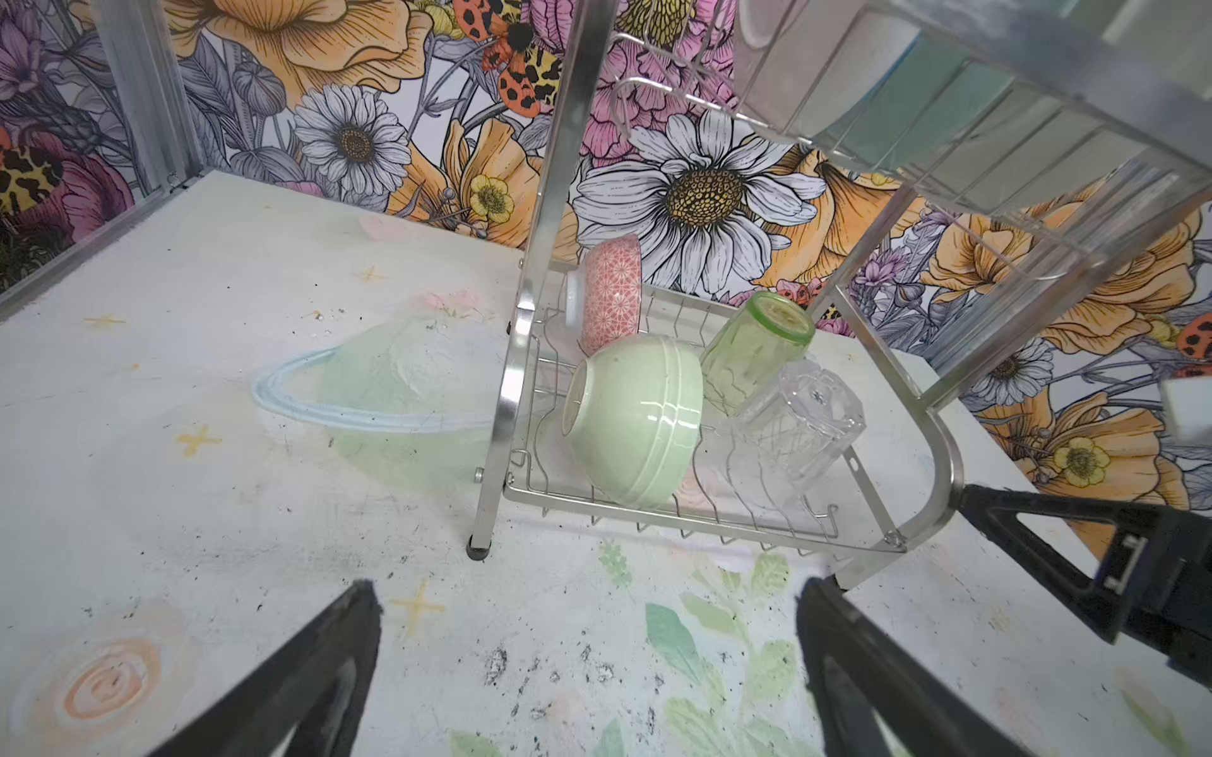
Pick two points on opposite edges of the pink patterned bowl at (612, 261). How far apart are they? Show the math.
Physical span ≈ 4.6 cm
Edge pixels: (585, 294), (641, 295)
Span in the image = √((641 − 585)² + (295 − 294)²) = 56 px
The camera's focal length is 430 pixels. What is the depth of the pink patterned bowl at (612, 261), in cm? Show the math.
Depth = focal length × physical span / span in the image = 430 × 4.6 / 56 = 35.3 cm
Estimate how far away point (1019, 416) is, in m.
0.689
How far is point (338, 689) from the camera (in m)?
0.080
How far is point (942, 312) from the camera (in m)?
0.756
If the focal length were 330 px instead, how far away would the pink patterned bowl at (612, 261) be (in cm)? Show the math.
Depth = focal length × physical span / span in the image = 330 × 4.6 / 56 = 27.1 cm
